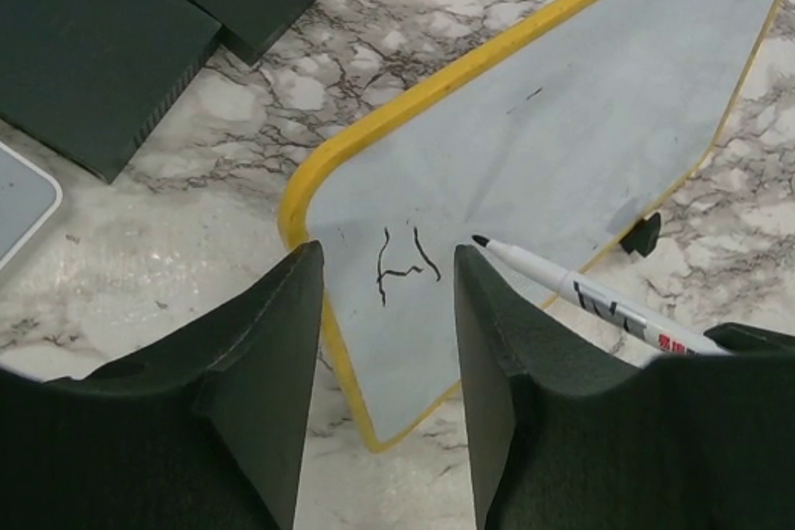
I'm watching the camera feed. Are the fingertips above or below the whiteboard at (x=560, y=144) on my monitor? Below.
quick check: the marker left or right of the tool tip Right.
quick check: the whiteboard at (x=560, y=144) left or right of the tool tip Right.
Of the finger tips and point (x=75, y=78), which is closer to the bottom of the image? The finger tips.
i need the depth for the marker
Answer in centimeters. 18.1 centimetres.
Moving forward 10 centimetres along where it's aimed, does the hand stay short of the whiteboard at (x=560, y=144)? No.
